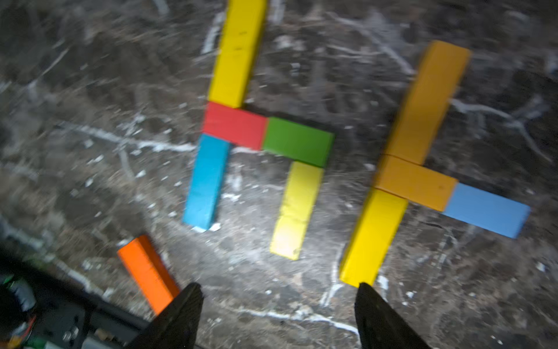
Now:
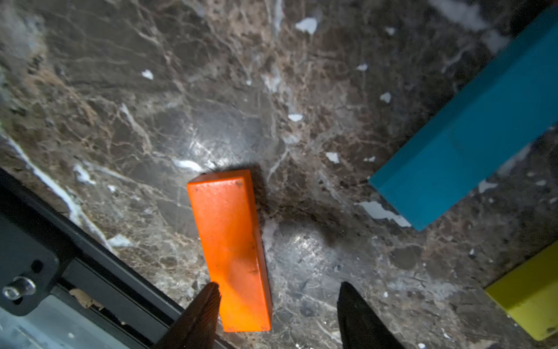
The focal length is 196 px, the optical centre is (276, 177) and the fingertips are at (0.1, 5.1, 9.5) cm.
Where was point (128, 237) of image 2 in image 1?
[111, 287]
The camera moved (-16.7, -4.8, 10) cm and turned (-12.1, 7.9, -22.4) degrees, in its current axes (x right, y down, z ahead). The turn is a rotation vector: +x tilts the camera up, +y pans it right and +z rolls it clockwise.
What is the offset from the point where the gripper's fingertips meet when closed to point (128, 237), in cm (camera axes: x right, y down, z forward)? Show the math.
In image 1: (111, 287)
Lens distortion: small
Without the rotation = (111, 287) rotated by (12.1, -7.9, 22.4) degrees = (46, 171)
Shift in x = 46 - 128 = -82 px
Pixels from centre = 46 - 276 = -230 px
Depth = (focal length * move right - pixels from centre * move ahead) / shift = (196 * (-16.7) - (-230) * 10) / (-82) = (-3273.2 - (-2300)) / (-82) = -973.2 / (-82) = 11.9 cm
Right of the camera: about -9.1 cm
Down from the camera: about 3.4 cm
Offset = (right, down, depth) - fingertips = (-9.1, 3.4, 11.9) - (0.1, 5.1, 9.5) = (-9.2, -1.7, 2.4) cm
Would the fingertips close on that exact spot? no
